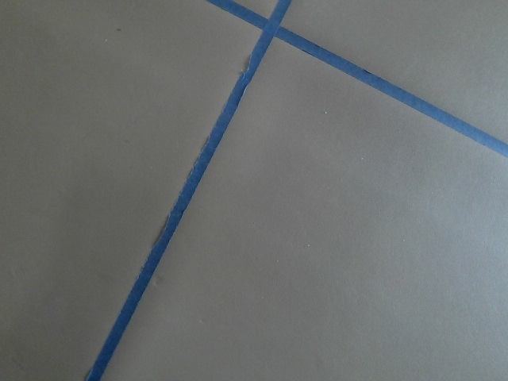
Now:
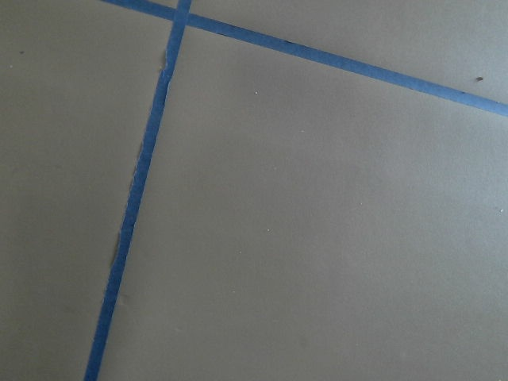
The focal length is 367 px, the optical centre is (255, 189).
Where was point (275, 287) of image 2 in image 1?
[303, 303]
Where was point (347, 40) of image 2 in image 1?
[423, 81]
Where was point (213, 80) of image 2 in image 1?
[288, 92]
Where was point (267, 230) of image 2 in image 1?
[307, 245]
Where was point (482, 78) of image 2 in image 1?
out of view
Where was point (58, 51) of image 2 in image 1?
[152, 36]
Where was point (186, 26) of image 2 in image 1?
[274, 37]
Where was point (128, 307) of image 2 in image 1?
[160, 289]
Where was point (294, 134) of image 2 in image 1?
[353, 159]
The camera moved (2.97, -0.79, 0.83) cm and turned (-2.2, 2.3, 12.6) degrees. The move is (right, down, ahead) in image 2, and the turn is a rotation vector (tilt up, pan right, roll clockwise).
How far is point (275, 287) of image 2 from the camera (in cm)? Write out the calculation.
Match in image 1: (303, 303)
Lens distortion: small
With the camera's turn undone = (303, 303) rotated by (2.2, -2.3, -12.6) degrees = (310, 276)
Disparity in x = 310 - 275 = 35 px
Pixels from centre = 310 - 255 = 55 px
Depth = (focal length * move right - pixels from centre * move ahead) / disparity = (367 * 2.97 - 55 * 0.83) / 35 = (1089.99 - 45.65) / 35 = 1044.34 / 35 = 29.8 cm
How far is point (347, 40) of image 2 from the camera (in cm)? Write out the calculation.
Match in image 1: (423, 81)
Lens distortion: small
With the camera's turn undone = (423, 81) rotated by (2.2, -2.3, -12.6) degrees = (379, 35)
Disparity in x = 379 - 347 = 32 px
Pixels from centre = 379 - 255 = 124 px
Depth = (focal length * move right - pixels from centre * move ahead) / disparity = (367 * 2.97 - 124 * 0.83) / 32 = (1089.99 - 102.92) / 32 = 987.07 / 32 = 30.8 cm
